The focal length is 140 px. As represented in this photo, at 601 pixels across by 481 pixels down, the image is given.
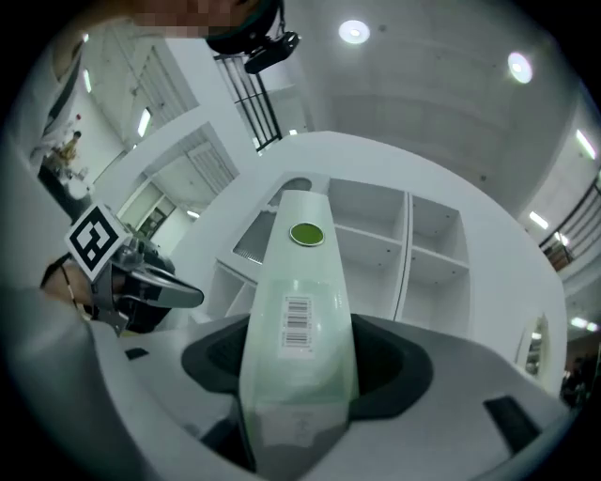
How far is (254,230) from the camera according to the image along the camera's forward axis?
610 millimetres

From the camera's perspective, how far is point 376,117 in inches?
115.36

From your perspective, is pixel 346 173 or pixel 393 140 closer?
pixel 346 173

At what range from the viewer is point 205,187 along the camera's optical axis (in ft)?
8.530

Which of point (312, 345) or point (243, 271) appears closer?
point (312, 345)

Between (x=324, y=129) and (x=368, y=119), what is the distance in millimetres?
1307

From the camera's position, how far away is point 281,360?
0.206 ft

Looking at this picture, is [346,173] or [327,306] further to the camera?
[346,173]

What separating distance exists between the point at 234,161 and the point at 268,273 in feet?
6.813

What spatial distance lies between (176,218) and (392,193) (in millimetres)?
6124

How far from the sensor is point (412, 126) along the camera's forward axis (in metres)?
2.573

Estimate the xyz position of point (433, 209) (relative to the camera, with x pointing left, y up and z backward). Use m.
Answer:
(-0.625, 0.155, -0.530)

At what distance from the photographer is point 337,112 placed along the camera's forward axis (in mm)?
3261

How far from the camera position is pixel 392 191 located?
0.599m

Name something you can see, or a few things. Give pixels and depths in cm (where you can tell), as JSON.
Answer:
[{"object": "barcode label", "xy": [295, 323], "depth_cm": 7.8}, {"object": "box", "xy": [299, 301], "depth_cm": 8.9}, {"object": "round green sticker", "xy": [307, 234]}]

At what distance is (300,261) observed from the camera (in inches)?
4.16

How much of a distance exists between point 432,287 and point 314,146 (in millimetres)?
1994

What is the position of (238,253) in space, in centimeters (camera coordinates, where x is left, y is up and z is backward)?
(27.0, -4.9, -55.9)
